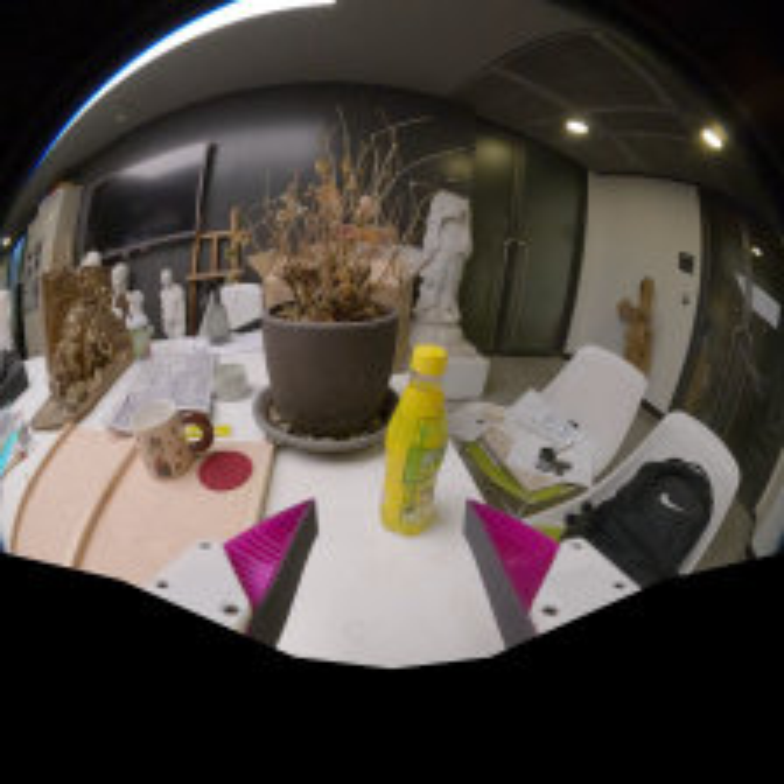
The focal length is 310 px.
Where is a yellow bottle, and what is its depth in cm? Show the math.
Position in the image: (418, 428)
Edges: (386, 439), (445, 442)
Size in the image = sqrt((445 - 386)**2 + (442 - 439)**2) = 59 px
True size ~ 5.8 cm
Depth = focal length * true size / size in the image = 310 * 5.8 / 59 = 30.5 cm
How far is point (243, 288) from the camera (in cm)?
161.0
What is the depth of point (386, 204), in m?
2.23
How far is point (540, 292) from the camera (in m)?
3.11
